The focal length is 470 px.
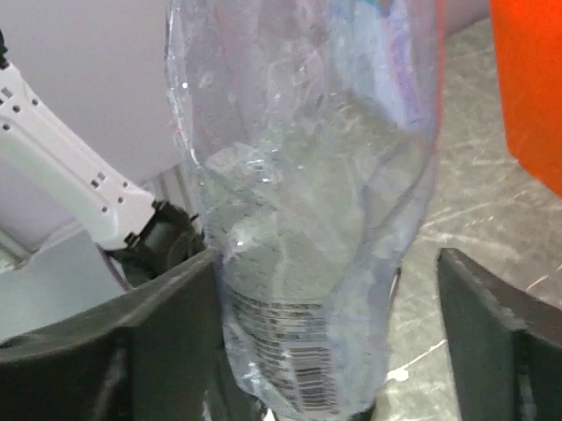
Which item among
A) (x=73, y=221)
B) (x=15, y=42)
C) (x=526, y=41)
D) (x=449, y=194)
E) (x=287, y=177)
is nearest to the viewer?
(x=287, y=177)

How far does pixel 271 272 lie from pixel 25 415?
0.225 ft

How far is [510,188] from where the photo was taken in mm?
554

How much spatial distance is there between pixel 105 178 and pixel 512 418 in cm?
48.1

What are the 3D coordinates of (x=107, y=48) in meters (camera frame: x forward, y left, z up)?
(0.706, 0.244, 0.233)

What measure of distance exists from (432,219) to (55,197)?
415 millimetres

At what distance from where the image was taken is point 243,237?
0.409 ft

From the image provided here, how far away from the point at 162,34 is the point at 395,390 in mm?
588

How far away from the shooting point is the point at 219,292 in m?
0.138

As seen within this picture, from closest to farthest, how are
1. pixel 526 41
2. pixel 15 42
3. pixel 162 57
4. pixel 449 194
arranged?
pixel 526 41 < pixel 449 194 < pixel 15 42 < pixel 162 57

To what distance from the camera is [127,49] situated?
0.715 metres

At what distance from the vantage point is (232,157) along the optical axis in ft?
0.386

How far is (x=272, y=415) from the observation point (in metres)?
0.486

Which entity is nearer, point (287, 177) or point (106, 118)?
point (287, 177)

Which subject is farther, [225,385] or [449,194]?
[449,194]

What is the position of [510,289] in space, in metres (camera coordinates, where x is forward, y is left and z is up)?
(0.096, -0.050, -0.017)

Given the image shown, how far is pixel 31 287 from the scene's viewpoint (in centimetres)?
77.5

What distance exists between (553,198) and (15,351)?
1.900 ft

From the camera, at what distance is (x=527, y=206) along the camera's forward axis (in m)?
0.526

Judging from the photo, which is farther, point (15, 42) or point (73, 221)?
point (73, 221)

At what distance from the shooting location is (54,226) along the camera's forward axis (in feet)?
2.757

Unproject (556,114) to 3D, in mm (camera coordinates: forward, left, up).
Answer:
(446, -286, 100)

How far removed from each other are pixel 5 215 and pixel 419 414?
0.694 metres
